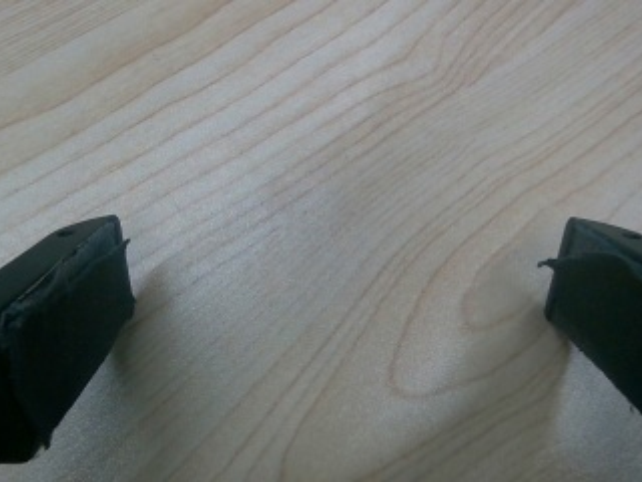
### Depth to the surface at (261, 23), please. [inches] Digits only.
5.2

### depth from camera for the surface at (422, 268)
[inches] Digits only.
4.2

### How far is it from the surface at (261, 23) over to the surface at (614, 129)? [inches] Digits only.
4.2

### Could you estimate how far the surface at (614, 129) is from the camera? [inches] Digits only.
4.8

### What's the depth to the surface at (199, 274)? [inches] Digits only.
4.1

